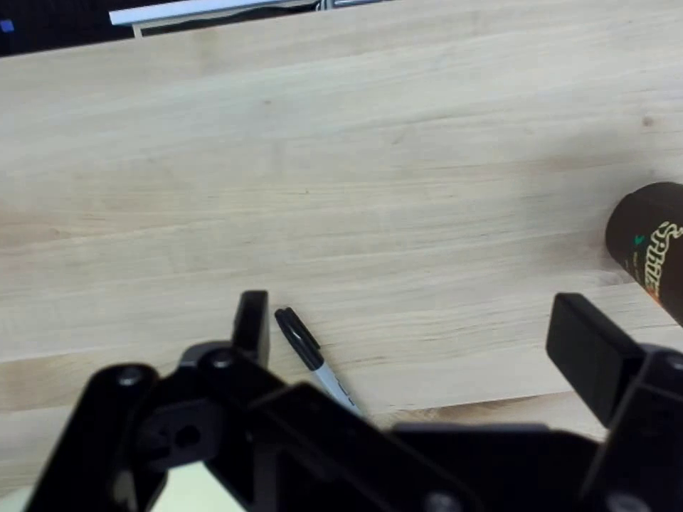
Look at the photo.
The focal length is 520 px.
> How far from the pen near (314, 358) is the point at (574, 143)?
0.213m
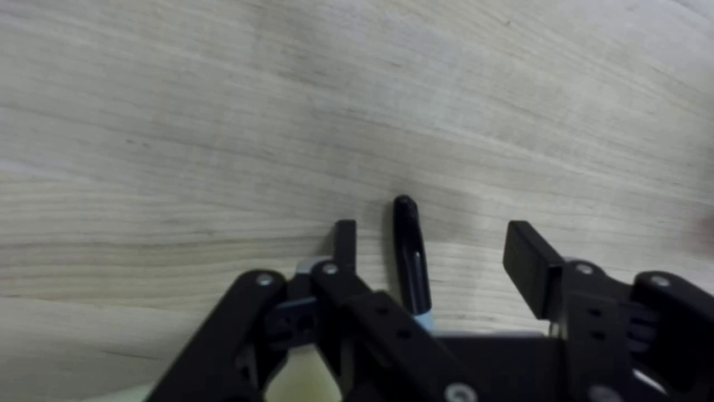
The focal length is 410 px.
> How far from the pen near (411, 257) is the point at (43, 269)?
0.129m
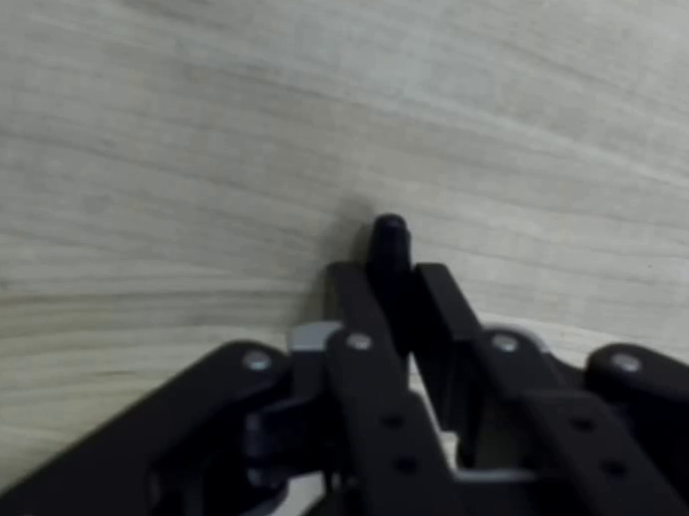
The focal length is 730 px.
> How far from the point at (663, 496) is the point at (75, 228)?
0.113m
